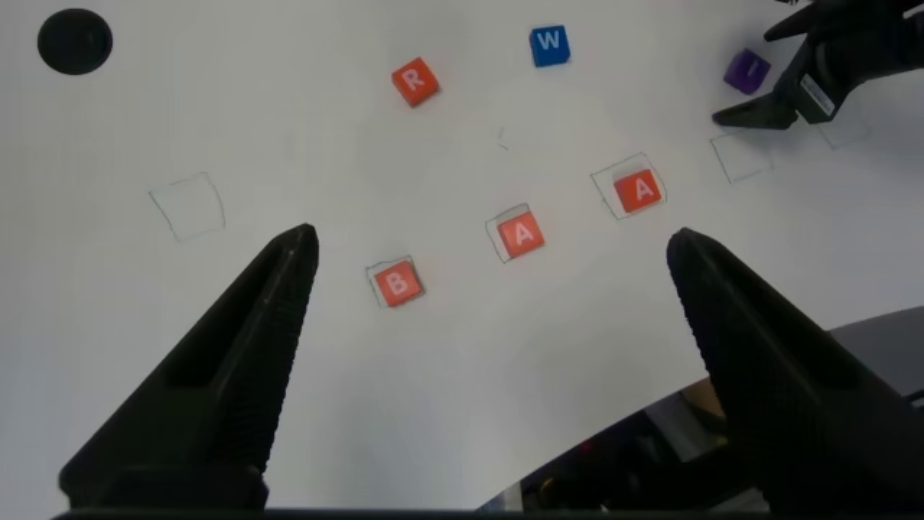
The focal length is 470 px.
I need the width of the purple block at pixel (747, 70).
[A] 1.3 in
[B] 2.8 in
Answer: [A] 1.3 in
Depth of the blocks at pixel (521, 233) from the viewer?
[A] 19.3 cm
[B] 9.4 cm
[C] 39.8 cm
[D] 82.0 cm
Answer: [C] 39.8 cm
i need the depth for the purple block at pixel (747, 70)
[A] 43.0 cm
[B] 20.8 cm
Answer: [A] 43.0 cm
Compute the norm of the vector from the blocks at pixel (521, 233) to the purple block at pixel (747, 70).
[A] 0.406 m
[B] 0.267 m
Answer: [B] 0.267 m
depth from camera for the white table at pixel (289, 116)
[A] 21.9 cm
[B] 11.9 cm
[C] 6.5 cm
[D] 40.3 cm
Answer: [D] 40.3 cm
